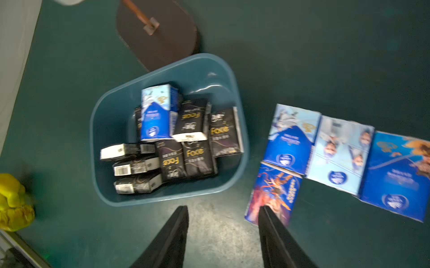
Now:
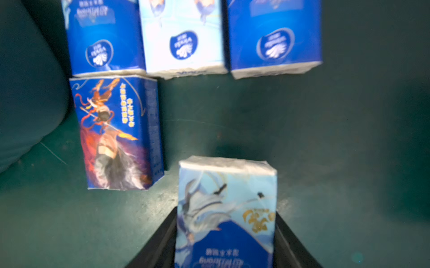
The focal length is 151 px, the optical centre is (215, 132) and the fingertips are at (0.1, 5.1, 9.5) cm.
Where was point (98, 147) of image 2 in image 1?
[266, 203]
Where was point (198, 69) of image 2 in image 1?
[339, 190]
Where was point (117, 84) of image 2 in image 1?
[290, 178]
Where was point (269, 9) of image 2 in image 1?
[395, 183]
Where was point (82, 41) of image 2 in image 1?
[278, 150]
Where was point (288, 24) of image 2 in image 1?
[406, 194]
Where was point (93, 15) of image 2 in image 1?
[291, 142]
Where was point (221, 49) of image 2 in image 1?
[358, 188]
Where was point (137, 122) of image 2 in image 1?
[294, 201]
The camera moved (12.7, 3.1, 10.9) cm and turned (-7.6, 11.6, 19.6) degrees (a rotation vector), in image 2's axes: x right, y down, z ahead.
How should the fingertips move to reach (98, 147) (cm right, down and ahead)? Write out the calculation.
In image 1: (266, 203)
Lens distortion: small
Without the rotation = (266, 203) rotated by (7.6, -11.6, -19.6) degrees = (248, 163)
Shift in x = 248 - 98 = 150 px
Pixels from centre = 248 - 215 = 33 px
Depth = (focal length * move right - pixels from centre * move ahead) / shift = (151 * 12.7 - 33 * 10.9) / 150 = (1917.7 - 359.7) / 150 = 1558 / 150 = 10.4 cm
Right of the camera = (x - centre x) * depth / focal length = (98 - 215) * 10.4 / 151 = -8.1 cm
Down from the camera = (y - centre y) * depth / focal length = (147 - 132) * 10.4 / 151 = 1.0 cm
Offset = (right, down, depth) - fingertips = (-8.1, 1.0, 10.4) - (0.1, 5.1, 9.5) = (-8.2, -4.1, 0.9) cm
Between the fingers? no
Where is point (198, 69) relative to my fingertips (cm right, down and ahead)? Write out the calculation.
In image 1: (339, 190)
Lens distortion: small
Without the rotation = (339, 190) rotated by (7.6, -11.6, -19.6) degrees = (300, 129)
Shift in x = 300 - 198 = 102 px
Pixels from centre = 300 - 215 = 85 px
Depth = (focal length * move right - pixels from centre * move ahead) / shift = (151 * 12.7 - 85 * 10.9) / 102 = (1917.7 - 926.5) / 102 = 991.2 / 102 = 9.7 cm
Right of the camera ≈ -1.1 cm
Down from the camera ≈ -3.8 cm
Offset = (right, down, depth) - fingertips = (-1.1, -3.8, 9.7) - (0.1, 5.1, 9.5) = (-1.2, -8.9, 0.2) cm
Between the fingers? no
